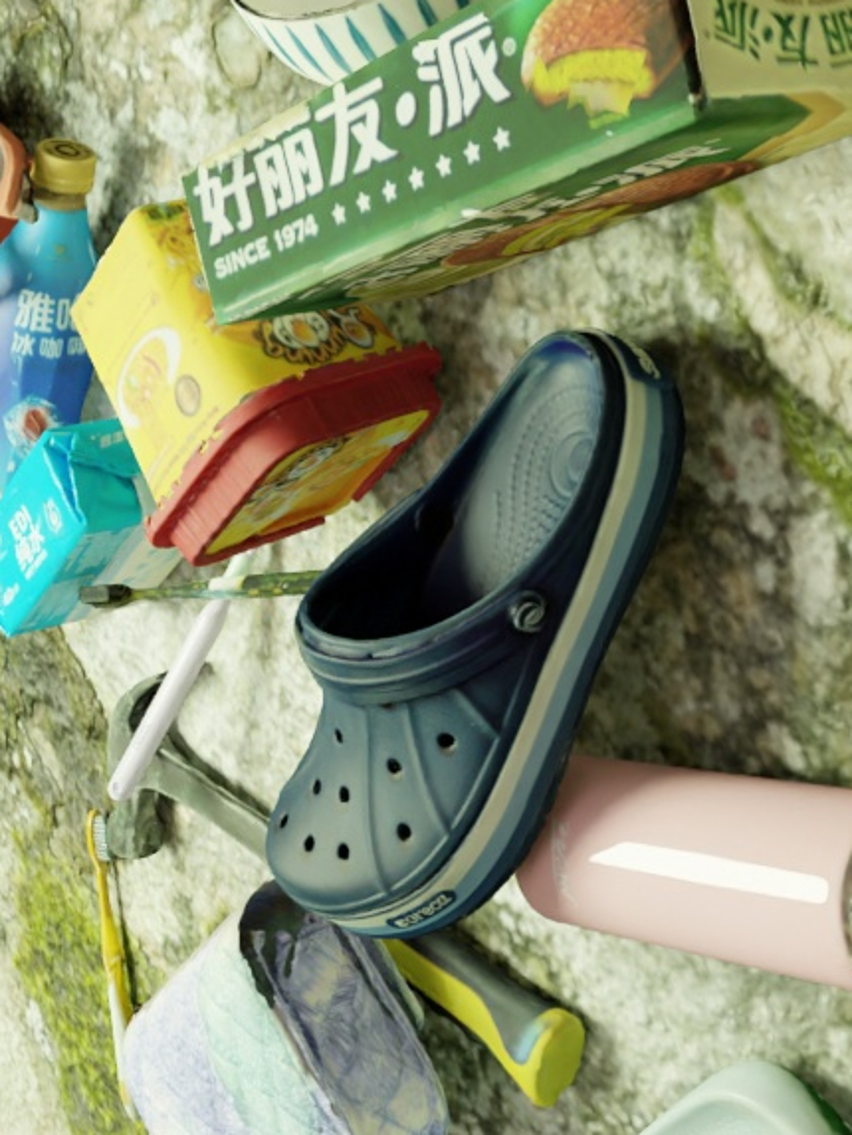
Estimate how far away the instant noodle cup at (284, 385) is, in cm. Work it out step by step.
Opposite edges: (78, 298), (385, 474)
Physical size ≈ 14.6 cm
Apparent size = √((385 - 78)² + (474 - 298)²) = 354 px
Focal length ≈ 1820 px
Depth = focal length × physical size / apparent size = 1820 × 14.6 / 354 = 75.1 cm
